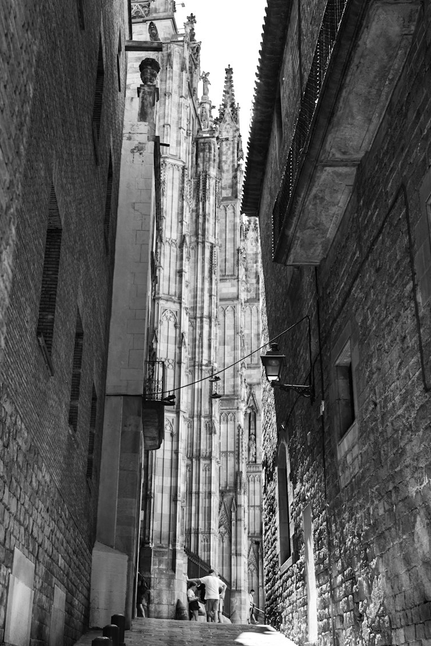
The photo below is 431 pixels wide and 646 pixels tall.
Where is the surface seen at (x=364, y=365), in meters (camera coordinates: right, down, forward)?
(1.68, 0.49, 9.56)

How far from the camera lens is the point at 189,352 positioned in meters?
42.9

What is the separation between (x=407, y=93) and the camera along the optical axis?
27.2 feet

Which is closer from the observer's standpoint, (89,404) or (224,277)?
(89,404)

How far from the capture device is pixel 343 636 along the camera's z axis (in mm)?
10255

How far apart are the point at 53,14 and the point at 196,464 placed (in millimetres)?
33341

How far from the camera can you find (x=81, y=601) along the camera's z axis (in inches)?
518

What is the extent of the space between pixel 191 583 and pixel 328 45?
21.7 meters

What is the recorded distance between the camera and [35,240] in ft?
24.7

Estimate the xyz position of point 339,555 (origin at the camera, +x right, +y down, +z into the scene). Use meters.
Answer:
(1.56, 2.92, 10.60)

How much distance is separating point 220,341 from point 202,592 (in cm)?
2356

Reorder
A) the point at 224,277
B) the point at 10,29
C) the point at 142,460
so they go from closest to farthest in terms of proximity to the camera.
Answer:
the point at 10,29
the point at 142,460
the point at 224,277

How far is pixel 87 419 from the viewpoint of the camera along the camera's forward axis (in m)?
12.6

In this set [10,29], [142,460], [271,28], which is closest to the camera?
[10,29]

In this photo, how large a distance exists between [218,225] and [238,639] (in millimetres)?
41372

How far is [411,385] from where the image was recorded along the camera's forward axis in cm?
778

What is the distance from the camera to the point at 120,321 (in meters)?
17.3

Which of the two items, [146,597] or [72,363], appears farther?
[146,597]

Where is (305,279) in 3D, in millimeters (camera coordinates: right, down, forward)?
(1452, -702, 13711)

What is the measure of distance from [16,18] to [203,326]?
3812 cm

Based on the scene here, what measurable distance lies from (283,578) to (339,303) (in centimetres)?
660

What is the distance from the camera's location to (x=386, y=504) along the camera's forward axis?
28.0 feet

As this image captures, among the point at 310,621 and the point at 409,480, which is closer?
the point at 409,480
